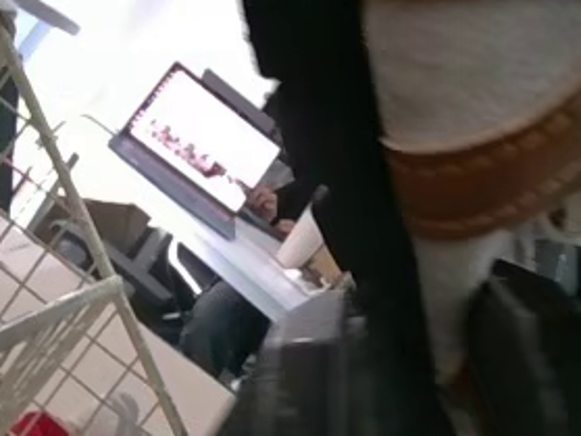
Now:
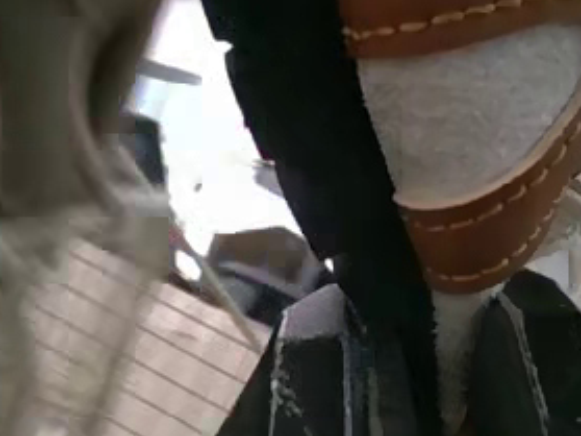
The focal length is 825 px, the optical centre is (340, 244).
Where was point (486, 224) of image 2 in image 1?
on the gripper
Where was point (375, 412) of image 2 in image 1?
on the gripper
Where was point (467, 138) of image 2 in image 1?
moved
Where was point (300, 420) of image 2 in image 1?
on the gripper
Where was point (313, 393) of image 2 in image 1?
on the gripper
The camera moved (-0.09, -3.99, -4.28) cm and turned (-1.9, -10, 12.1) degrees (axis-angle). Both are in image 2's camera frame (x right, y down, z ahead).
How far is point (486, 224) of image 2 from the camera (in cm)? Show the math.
Same point in image 1: it moves with the camera, so can't triangulate
Depth by eye ≈ 7.1 cm
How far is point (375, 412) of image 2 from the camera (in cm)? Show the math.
Same point in image 1: it moves with the camera, so can't triangulate
Depth by eye ≈ 6.9 cm
